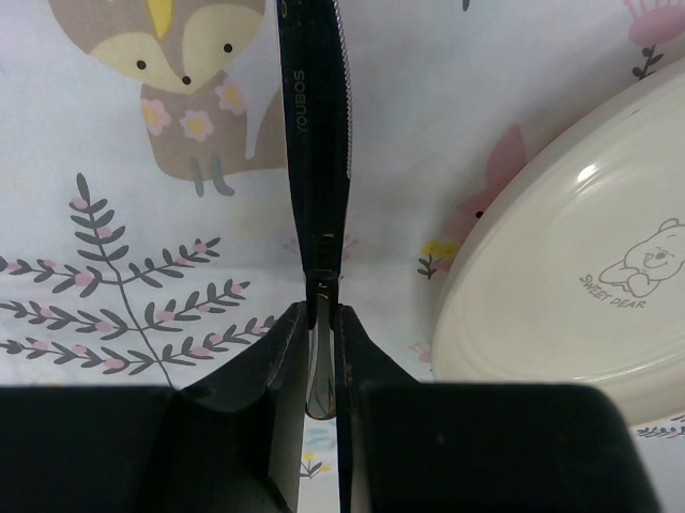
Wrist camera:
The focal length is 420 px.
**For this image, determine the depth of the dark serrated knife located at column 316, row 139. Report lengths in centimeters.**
9.8 cm

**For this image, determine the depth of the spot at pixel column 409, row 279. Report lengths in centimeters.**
16.4 cm

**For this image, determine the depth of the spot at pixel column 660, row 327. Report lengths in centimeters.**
20.0 cm

